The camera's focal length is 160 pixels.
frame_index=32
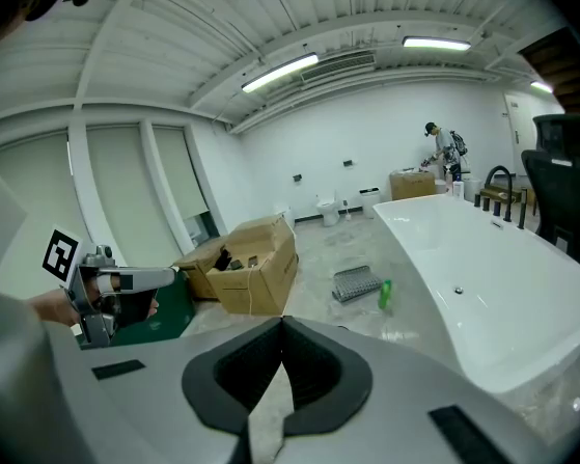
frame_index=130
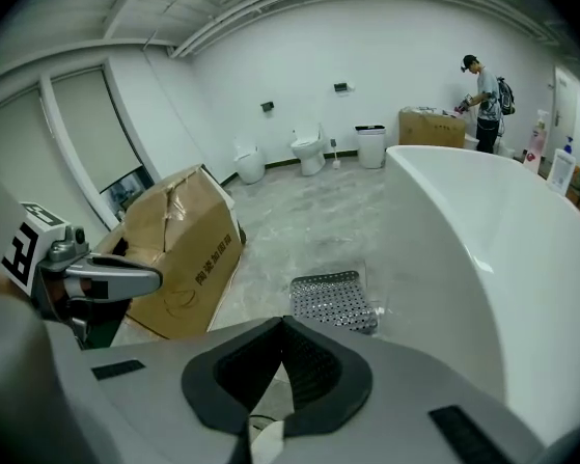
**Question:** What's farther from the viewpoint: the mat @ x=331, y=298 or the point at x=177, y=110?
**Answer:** The point at x=177, y=110

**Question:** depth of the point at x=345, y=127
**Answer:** Approx. 2.1 m

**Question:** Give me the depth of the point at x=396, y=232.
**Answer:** Approx. 0.4 m

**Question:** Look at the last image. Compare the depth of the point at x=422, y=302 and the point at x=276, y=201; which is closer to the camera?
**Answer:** The point at x=422, y=302

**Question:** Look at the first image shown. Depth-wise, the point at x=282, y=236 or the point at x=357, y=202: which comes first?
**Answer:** The point at x=282, y=236

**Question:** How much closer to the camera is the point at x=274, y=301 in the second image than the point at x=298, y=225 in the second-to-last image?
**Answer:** 2.8 m

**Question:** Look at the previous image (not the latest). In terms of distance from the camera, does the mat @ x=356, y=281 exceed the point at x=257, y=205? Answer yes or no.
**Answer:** No

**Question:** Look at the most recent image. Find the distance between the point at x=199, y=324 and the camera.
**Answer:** Approx. 0.7 m

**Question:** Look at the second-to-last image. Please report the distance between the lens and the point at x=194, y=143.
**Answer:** Approx. 2.3 m

